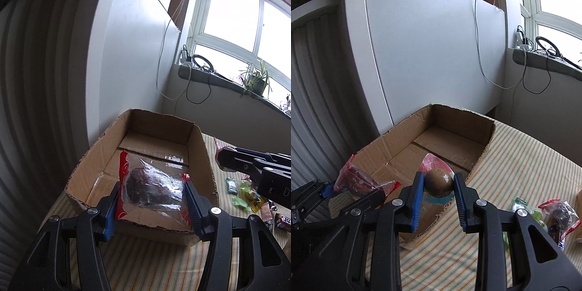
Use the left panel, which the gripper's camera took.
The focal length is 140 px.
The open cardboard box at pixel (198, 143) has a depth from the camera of 10.1 inches.
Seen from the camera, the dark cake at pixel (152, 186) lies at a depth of 3.7 inches.
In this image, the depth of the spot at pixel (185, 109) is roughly 29.0 inches.
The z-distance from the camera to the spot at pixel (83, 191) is 6.2 inches.
